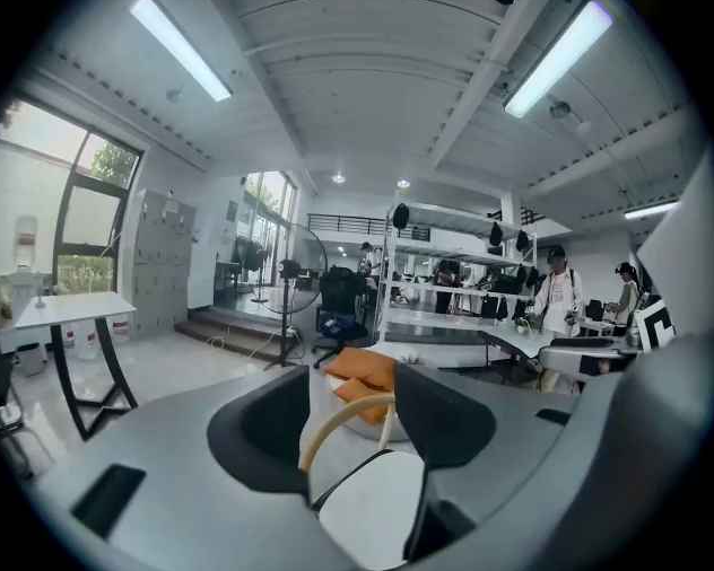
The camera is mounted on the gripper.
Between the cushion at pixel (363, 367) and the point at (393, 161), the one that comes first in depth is the cushion at pixel (363, 367).
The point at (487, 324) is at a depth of 1.9 m.
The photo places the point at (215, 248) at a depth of 2.5 m.
